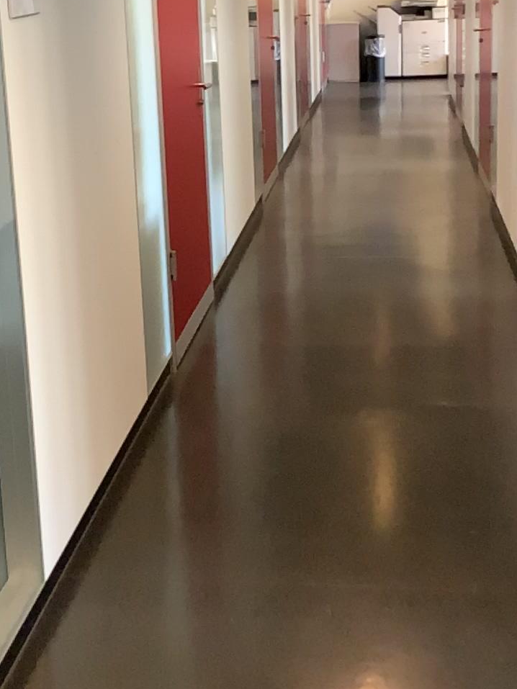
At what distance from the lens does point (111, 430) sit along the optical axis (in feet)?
12.3

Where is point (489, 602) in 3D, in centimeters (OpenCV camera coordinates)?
(57, 63, 297)

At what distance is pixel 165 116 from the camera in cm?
455

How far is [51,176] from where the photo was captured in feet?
9.97

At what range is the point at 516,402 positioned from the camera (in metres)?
4.20

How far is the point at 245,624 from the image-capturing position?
2.91 m

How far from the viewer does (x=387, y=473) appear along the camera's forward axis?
368cm

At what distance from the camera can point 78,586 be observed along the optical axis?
3095 mm

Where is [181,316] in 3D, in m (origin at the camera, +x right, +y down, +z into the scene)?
(-0.33, -0.12, 4.96)

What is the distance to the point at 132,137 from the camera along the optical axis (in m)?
3.84

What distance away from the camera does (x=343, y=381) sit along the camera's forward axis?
445cm

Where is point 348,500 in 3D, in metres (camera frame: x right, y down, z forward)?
(0.27, 0.46, 3.51)
